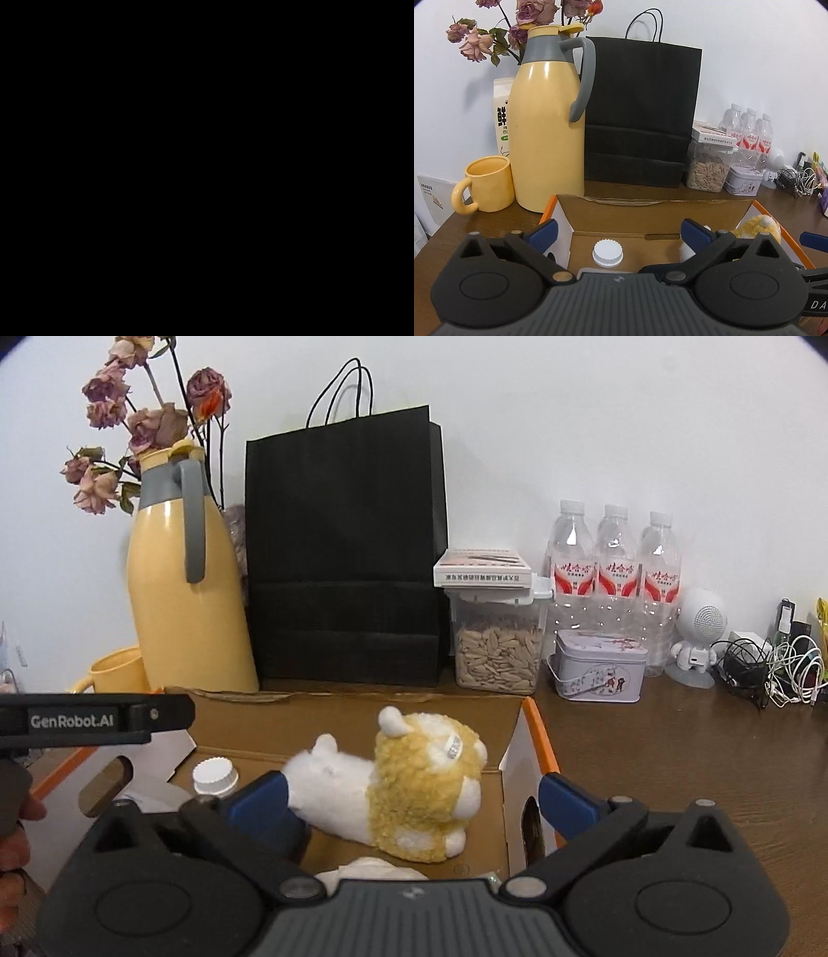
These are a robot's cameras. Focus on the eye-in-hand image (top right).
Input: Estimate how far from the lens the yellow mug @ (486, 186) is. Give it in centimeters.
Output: Around 27.3 cm.
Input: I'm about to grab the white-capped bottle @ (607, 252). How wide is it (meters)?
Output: Around 0.040 m.
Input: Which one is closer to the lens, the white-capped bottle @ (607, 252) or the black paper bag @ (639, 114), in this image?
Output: The white-capped bottle.
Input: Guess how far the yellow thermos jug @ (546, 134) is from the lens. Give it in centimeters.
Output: Around 26.7 cm.
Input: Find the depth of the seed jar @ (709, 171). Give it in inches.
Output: Around 16.6 in.
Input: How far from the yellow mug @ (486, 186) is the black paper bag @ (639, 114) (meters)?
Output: Around 0.330 m.
